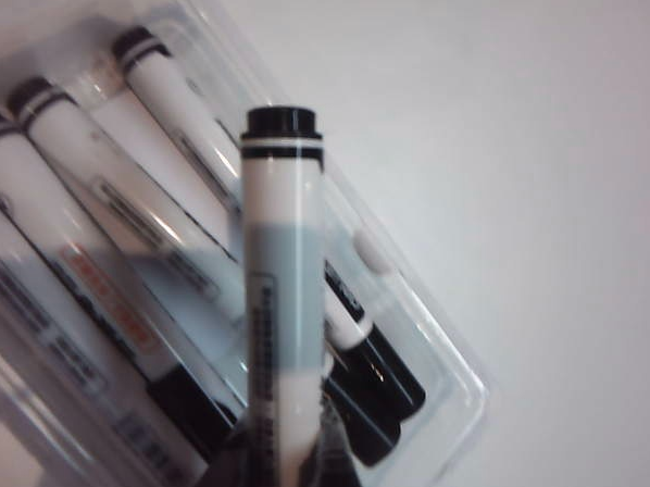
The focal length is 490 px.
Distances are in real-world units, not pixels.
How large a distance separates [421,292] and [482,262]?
3.2cm

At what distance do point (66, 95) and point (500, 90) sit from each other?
169mm

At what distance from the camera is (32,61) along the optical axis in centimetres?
14.1

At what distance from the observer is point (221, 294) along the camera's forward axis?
139 mm

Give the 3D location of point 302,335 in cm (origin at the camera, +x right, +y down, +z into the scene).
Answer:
(-0.4, 1.6, 8.5)

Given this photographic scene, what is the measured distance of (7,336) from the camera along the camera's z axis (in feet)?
0.400

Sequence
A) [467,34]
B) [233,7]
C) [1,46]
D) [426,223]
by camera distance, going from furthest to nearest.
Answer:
[467,34] → [426,223] → [233,7] → [1,46]

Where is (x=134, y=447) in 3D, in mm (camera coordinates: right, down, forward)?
(-48, 52, 127)

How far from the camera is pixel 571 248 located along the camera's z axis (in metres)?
0.221

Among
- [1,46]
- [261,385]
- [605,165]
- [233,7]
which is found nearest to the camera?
[261,385]

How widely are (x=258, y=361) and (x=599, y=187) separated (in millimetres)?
210

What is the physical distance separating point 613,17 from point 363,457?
9.90 inches

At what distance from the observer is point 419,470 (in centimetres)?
17.7

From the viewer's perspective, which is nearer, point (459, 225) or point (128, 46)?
point (128, 46)

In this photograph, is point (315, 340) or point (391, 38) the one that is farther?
point (391, 38)

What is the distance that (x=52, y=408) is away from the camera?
0.127m

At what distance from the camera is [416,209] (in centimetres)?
19.0

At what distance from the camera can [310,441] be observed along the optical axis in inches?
3.44

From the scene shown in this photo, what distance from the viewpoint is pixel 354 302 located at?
6.25 inches

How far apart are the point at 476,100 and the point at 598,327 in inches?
4.52

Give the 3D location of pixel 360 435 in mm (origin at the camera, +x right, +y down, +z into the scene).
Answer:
(11, 58, 149)

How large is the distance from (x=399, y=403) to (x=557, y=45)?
7.29 inches

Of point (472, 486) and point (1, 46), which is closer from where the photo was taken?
point (1, 46)
